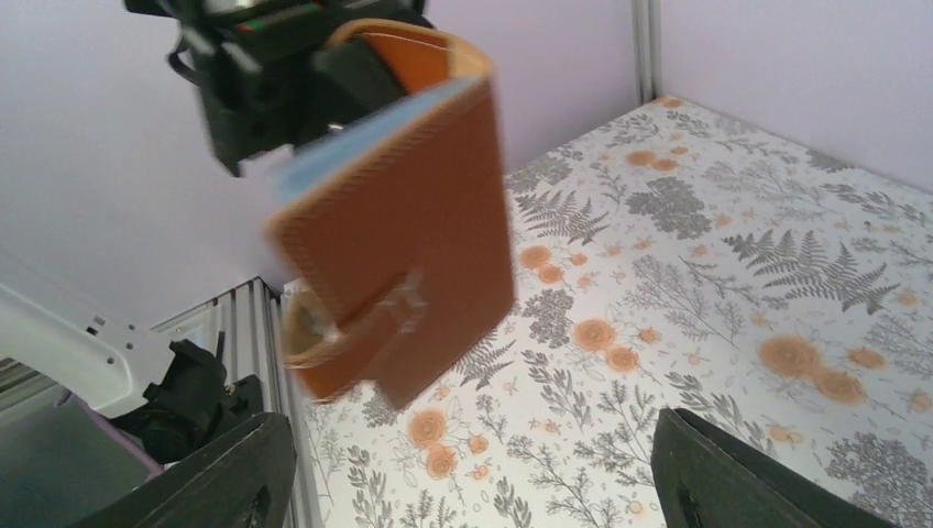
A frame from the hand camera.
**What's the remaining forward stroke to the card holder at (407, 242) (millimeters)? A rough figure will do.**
40 mm

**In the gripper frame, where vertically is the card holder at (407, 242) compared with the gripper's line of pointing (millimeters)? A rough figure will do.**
up: 26 mm

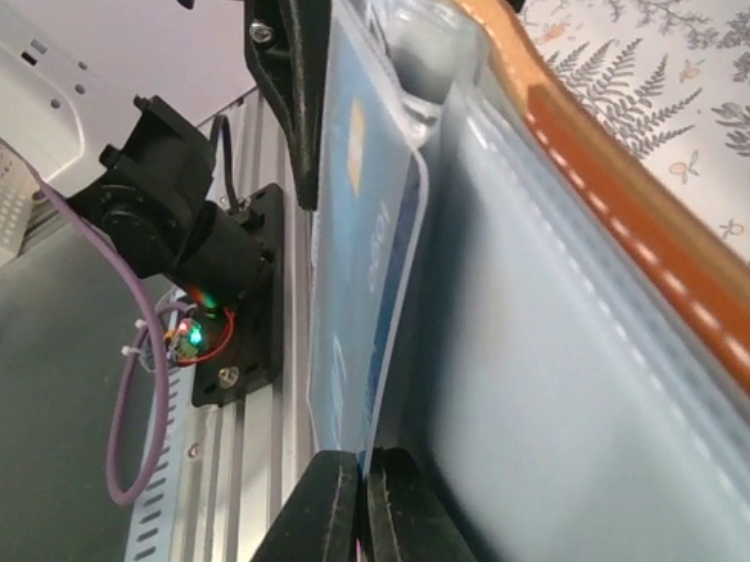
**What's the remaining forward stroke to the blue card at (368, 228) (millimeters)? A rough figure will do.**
13 mm

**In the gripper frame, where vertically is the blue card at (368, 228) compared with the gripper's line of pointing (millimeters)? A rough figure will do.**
up: 35 mm

